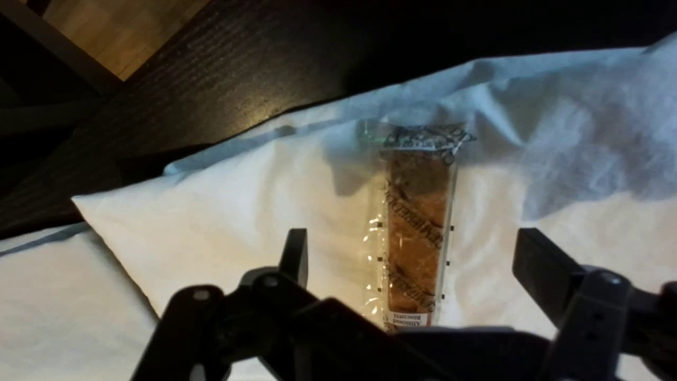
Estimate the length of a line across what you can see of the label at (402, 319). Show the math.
Real size: about 2.2 cm
Edge pixels: (386, 318), (429, 321)
Size in pixels = sqrt((429 - 386)^2 + (321 - 318)^2) = 43 px
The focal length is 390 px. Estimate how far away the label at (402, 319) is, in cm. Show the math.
Distance from the camera = focal length * real size / size in pixels = 390 * 2.2 / 43 = 20.0 cm
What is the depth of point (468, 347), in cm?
8.9
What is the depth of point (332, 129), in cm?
18.2
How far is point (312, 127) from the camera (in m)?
0.188
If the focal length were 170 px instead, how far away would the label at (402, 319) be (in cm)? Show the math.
Distance from the camera = focal length * real size / size in pixels = 170 * 2.2 / 43 = 8.7 cm
